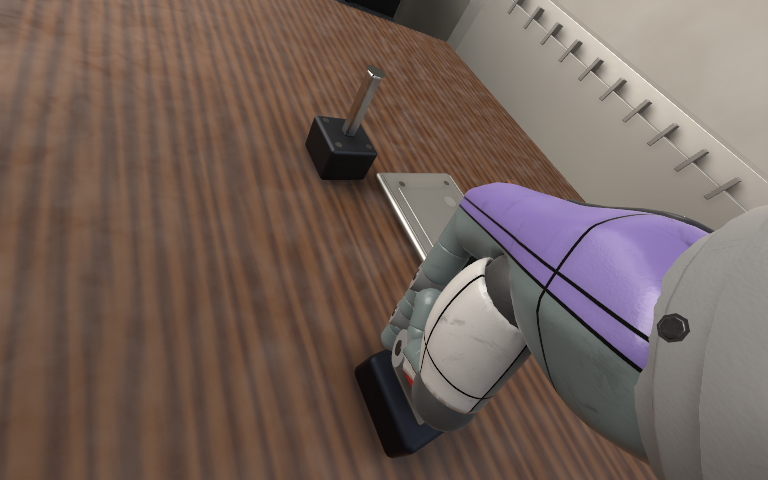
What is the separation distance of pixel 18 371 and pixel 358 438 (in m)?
0.267

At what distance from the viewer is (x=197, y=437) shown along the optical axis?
25.3 centimetres

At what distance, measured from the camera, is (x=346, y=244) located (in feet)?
1.428

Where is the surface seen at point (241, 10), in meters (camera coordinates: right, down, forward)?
(-0.299, -0.481, 0.673)

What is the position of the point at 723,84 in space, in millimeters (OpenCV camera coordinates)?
(1305, -598, 1233)

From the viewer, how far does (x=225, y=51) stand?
1.852ft

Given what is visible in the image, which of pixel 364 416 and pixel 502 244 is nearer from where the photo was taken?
pixel 502 244

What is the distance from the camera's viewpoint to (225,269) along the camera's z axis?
13.42 inches

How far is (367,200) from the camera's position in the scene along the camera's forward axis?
19.93 inches

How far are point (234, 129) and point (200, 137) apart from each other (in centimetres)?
5.2

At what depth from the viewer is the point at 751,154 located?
3.930 ft

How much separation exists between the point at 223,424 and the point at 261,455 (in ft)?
0.133

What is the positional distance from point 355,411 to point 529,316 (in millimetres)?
297

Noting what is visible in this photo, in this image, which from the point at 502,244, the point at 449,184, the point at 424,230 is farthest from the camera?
the point at 449,184

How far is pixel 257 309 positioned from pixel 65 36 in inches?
18.00

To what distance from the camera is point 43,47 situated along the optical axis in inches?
15.70

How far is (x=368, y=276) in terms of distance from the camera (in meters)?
0.421

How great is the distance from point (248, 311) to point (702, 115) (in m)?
1.805

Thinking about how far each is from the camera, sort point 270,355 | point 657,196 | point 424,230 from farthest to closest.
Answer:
1. point 657,196
2. point 424,230
3. point 270,355

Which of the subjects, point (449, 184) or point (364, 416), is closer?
point (364, 416)

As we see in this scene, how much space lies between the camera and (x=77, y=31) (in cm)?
43.8

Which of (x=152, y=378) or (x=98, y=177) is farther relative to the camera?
(x=98, y=177)

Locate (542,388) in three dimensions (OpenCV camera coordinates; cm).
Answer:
(22.0, 20.6, 44.5)
